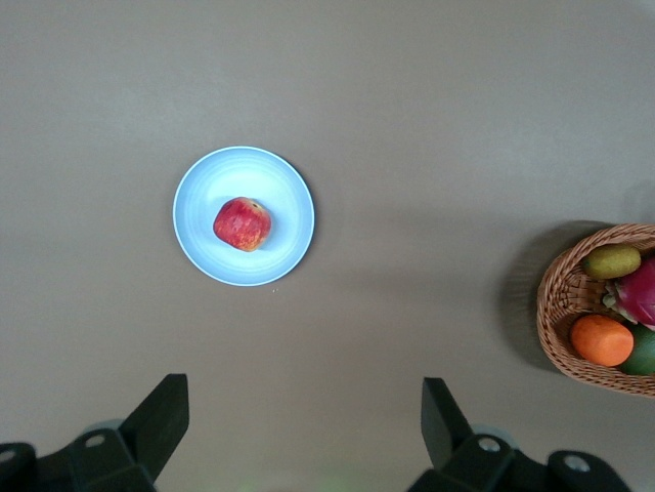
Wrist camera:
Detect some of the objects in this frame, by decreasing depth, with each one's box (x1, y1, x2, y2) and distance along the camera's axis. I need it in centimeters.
- brown wicker basket: [537, 223, 655, 398], 60.0 cm
- light blue plate: [173, 147, 314, 286], 56.4 cm
- orange fruit: [570, 315, 635, 367], 55.5 cm
- green avocado: [582, 244, 641, 280], 53.7 cm
- red apple: [213, 197, 271, 252], 51.2 cm

